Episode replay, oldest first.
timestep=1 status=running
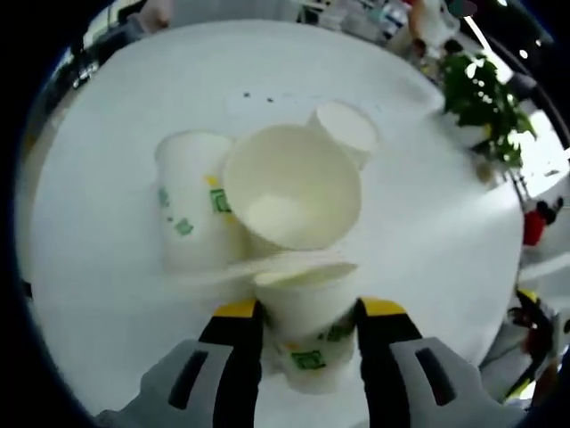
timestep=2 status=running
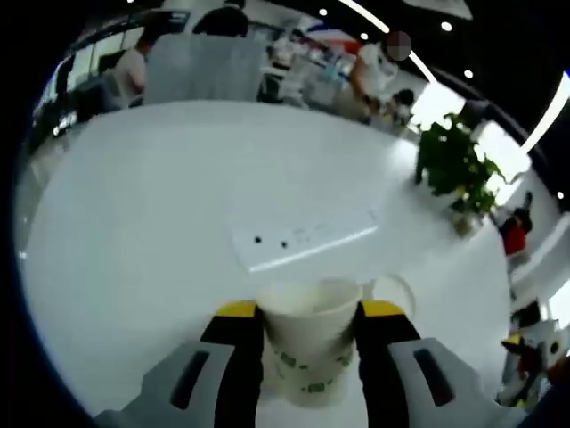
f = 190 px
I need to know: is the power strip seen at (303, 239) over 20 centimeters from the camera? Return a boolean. true
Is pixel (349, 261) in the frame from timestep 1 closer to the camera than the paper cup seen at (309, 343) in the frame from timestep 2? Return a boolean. false
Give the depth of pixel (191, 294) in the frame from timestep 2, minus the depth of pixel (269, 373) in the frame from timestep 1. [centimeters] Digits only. 3.7
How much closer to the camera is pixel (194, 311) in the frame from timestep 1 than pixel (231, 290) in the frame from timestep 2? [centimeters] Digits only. 5.7
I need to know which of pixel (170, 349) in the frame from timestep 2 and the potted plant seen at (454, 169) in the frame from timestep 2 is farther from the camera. potted plant seen at (454, 169) in the frame from timestep 2
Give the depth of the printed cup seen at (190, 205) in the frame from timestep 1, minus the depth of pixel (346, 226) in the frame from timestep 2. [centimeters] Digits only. -21.5
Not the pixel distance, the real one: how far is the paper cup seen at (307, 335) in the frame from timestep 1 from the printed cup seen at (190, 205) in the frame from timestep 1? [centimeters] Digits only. 9.8
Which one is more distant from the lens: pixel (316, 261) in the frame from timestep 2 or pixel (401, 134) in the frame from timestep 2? pixel (401, 134) in the frame from timestep 2
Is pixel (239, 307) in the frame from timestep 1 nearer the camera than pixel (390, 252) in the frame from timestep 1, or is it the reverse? pixel (239, 307) in the frame from timestep 1
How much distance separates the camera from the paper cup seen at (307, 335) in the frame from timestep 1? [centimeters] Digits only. 8.7
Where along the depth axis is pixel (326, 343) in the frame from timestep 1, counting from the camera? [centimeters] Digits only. 8.9
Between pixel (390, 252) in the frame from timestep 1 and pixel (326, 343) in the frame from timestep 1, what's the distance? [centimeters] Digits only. 13.9
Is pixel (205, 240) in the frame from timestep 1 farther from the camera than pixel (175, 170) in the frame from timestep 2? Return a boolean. false
